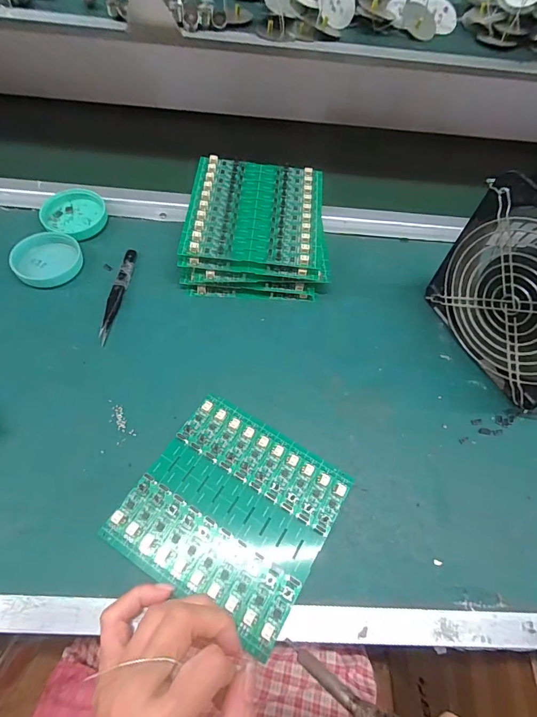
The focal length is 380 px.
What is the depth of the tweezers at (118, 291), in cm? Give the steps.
Opposite edges: (134, 249), (99, 340)
Physical size across the view ≈ 9.5 cm
Apparent size = √((134 - 99)² + (340 - 249)²) = 97 px
Distance = focal length × physical size / apparent size = 380 × 9.5 / 97 = 37.2 cm
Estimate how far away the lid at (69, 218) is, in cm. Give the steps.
Opposite edges: (38, 215), (108, 215)
Physical size across the view ≈ 7.7 cm
Apparent size = 108 - 38 = 70 px
Distance = focal length × physical size / apparent size = 380 × 7.7 / 70 = 41.8 cm
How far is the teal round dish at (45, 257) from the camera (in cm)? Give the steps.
Opposite edges: (8, 260), (83, 260)
Physical size across the view ≈ 7.6 cm
Apparent size = 83 - 8 = 75 px
Distance = focal length × physical size / apparent size = 380 × 7.6 / 75 = 38.5 cm
